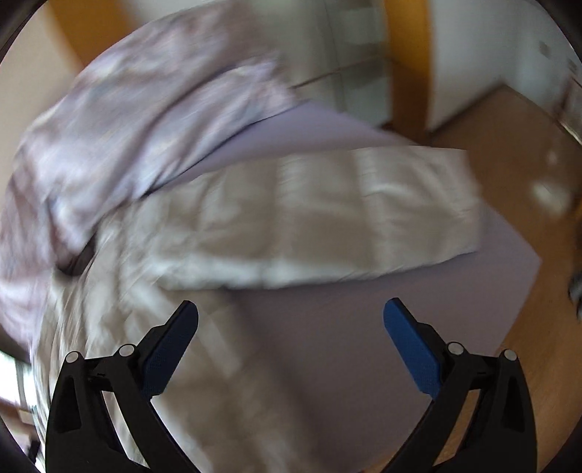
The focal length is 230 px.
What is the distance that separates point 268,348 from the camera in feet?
0.64

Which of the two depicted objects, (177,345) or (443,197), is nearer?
(177,345)

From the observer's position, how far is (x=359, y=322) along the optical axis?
0.660 ft

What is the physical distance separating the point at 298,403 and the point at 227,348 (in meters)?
0.08

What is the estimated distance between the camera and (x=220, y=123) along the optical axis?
35.7cm

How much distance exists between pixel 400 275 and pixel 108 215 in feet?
1.69

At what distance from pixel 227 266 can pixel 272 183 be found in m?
0.13

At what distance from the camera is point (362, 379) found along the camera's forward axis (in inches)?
6.69

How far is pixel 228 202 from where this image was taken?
0.29 metres

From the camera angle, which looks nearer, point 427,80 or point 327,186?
point 327,186

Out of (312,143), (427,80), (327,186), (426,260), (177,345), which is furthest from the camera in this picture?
(427,80)

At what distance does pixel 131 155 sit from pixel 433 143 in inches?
60.28

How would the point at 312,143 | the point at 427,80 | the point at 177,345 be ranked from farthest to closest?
the point at 427,80, the point at 312,143, the point at 177,345

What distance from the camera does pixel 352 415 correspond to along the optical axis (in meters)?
0.15

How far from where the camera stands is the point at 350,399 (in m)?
0.16

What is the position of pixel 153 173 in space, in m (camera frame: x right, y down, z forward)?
(-0.265, -0.121, 0.367)

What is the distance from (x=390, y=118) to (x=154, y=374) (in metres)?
1.61

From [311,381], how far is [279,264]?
0.12 meters

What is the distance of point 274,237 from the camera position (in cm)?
24.1

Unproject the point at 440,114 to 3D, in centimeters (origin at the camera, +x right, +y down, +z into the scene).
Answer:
(93.7, -76.6, 103.9)

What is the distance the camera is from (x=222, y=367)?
175 mm

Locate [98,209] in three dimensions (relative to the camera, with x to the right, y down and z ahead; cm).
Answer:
(-38.6, -5.5, 33.2)

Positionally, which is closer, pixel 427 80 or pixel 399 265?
pixel 399 265
